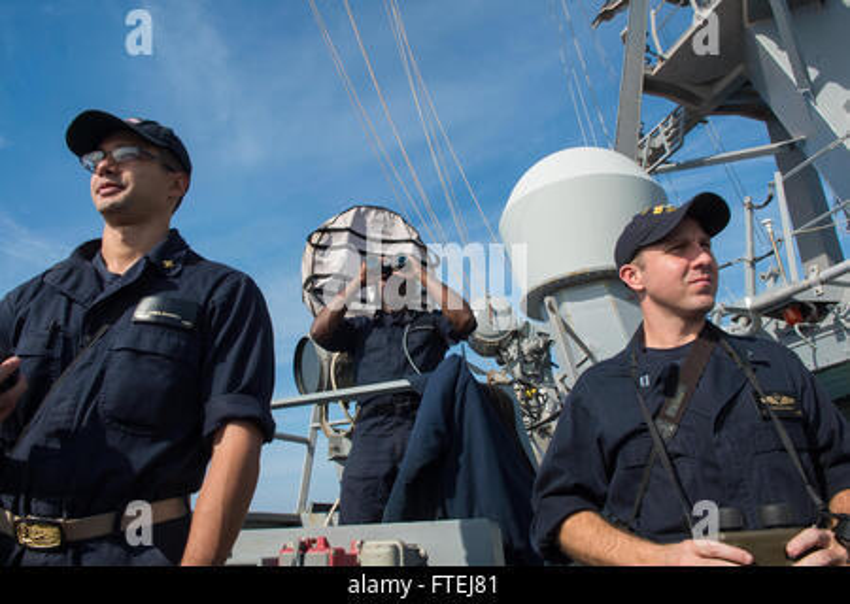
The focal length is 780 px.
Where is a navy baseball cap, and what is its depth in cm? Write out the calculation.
Position in the image: (110, 123)
Edges: (68, 127), (184, 146)
Size in pixels = √((184 − 68)² + (146 − 127)²) = 118 px
Real size ≈ 27.2 cm
Depth = focal length × real size ÷ size in pixels = 780 × 27.2 ÷ 118 = 179.8 cm
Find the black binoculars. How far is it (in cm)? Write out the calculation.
Position in the image: (764, 536)
Edges: (720, 525), (790, 538)
Size in pixels = √((790 − 720)² + (538 − 525)²) = 71 px
Real size ≈ 12.8 cm
Depth = focal length × real size ÷ size in pixels = 780 × 12.8 ÷ 71 = 140.6 cm
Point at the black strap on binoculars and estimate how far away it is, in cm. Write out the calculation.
Position in the image: (671, 412)
Edges: (631, 525), (707, 321)
Size in pixels = √((707 − 631)² + (525 − 321)²) = 218 px
Real size ≈ 47.3 cm
Depth = focal length × real size ÷ size in pixels = 780 × 47.3 ÷ 218 = 169.2 cm
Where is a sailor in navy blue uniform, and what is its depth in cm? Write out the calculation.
Position in the image: (388, 361)
Edges: (357, 521), (410, 263)
Size in pixels = √((410 − 357)² + (521 − 263)²) = 263 px
Real size ≈ 109.6 cm
Depth = focal length × real size ÷ size in pixels = 780 × 109.6 ÷ 263 = 325.0 cm
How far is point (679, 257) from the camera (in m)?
1.882
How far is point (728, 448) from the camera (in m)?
1.617
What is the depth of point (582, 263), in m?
4.573
